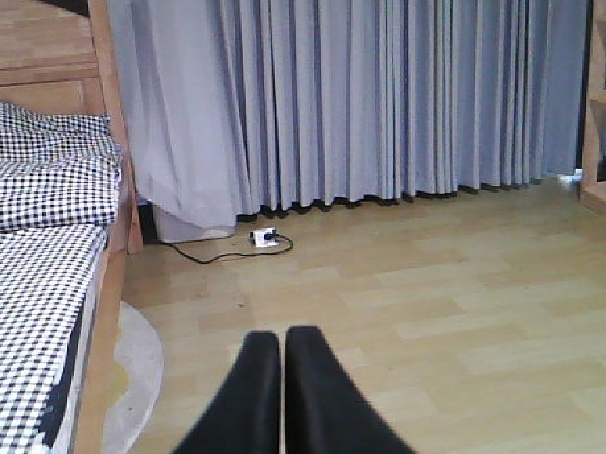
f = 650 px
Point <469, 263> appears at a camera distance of 8.2 feet.
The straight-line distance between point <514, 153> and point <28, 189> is 7.6 feet.
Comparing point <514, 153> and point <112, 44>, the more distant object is point <514, 153>.
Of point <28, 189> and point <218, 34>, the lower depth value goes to point <28, 189>.
